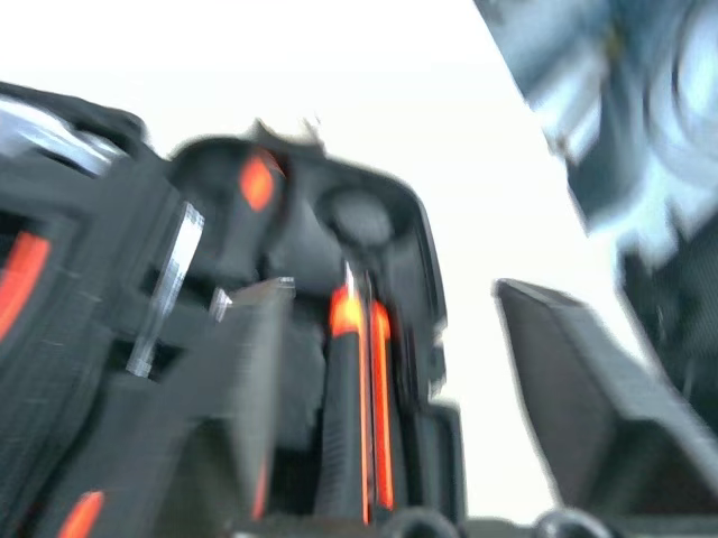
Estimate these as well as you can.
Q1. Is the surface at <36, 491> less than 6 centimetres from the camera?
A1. nope

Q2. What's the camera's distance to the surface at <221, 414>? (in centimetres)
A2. Somewhere near 6.6 centimetres.

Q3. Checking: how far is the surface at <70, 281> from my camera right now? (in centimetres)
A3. It's roughly 16.7 centimetres from the lens.

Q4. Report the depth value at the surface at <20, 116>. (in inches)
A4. Its depth is about 7.7 inches.

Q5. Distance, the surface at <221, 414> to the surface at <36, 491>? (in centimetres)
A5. approx 11.2 centimetres

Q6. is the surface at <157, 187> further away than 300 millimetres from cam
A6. nope

